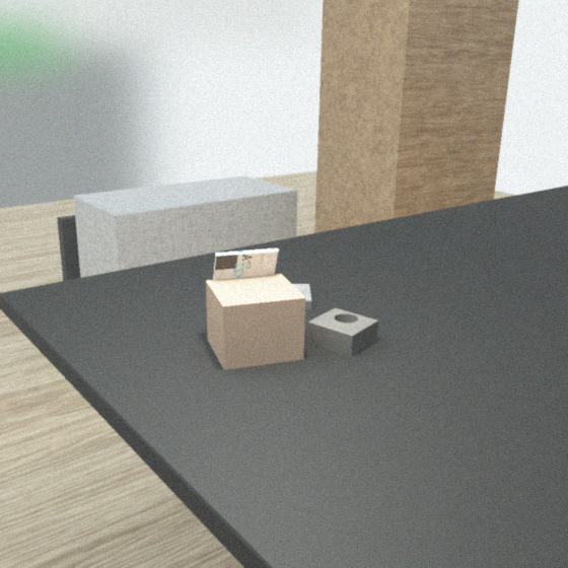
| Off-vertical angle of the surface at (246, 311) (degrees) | 0 degrees |
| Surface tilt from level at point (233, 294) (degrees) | 0 degrees |
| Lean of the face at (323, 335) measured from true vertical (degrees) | 0 degrees |
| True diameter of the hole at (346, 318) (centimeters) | 3.5 cm |
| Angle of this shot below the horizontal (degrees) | 20 degrees |
